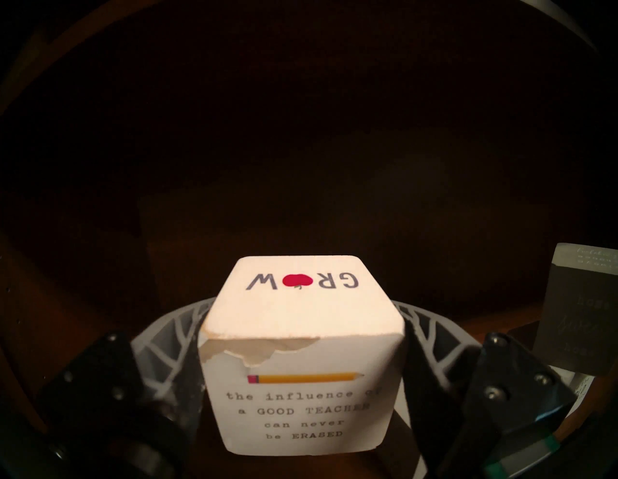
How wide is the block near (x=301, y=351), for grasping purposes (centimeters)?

Roughly 7.0 cm.

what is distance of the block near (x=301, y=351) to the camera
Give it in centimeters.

Around 7.5 cm.

